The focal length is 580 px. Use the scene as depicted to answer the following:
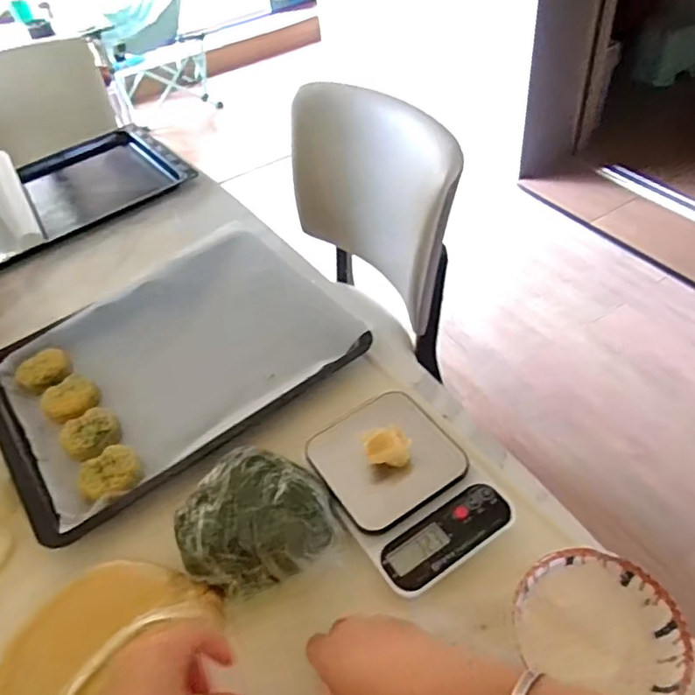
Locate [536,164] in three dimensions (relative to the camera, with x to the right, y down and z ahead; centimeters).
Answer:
(71.7, -69.4, 221.7)

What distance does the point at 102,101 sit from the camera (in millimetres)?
1457

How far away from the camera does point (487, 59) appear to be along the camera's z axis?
6.868 ft

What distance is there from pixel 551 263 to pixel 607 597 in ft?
5.021

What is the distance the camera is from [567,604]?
17.07 inches

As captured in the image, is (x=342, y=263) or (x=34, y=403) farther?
(x=342, y=263)

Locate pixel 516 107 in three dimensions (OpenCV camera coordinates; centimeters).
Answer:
(59.4, -84.3, 204.5)

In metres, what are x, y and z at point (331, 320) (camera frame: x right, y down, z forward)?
(-0.019, -0.032, 0.690)

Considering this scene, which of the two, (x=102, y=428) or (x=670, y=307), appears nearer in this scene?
(x=102, y=428)

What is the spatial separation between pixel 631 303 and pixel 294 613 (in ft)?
4.990

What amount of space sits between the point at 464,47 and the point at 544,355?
50.48 inches

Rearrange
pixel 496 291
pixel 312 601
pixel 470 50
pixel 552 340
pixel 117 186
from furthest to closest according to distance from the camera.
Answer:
pixel 470 50, pixel 496 291, pixel 552 340, pixel 117 186, pixel 312 601

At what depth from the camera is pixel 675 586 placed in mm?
1185

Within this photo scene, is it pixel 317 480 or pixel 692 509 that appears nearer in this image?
pixel 317 480

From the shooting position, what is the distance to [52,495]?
0.575 metres

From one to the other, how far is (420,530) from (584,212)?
6.592 ft

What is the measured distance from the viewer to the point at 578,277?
1.758 meters

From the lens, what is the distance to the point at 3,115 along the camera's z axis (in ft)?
4.529

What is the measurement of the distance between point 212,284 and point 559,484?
3.038 ft

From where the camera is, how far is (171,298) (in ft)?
2.418

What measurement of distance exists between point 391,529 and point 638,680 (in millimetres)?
207

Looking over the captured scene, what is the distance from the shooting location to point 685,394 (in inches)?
57.69

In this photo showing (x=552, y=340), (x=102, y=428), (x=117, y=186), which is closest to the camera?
(x=102, y=428)
